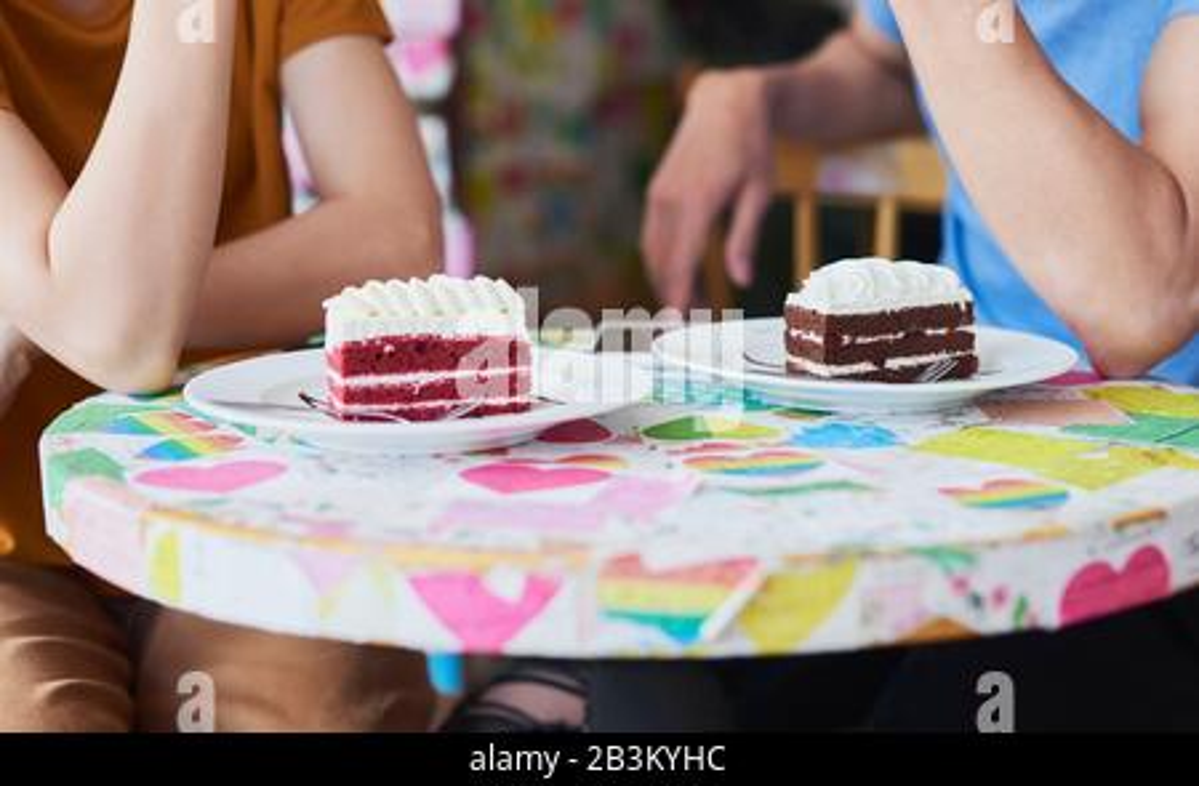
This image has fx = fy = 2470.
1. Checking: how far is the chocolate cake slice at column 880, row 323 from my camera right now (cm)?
129.1
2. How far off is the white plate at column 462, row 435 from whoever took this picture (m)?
1.157
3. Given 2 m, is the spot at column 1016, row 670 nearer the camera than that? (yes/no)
yes
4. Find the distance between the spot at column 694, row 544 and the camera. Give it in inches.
40.2
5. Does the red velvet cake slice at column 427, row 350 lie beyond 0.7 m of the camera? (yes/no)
yes
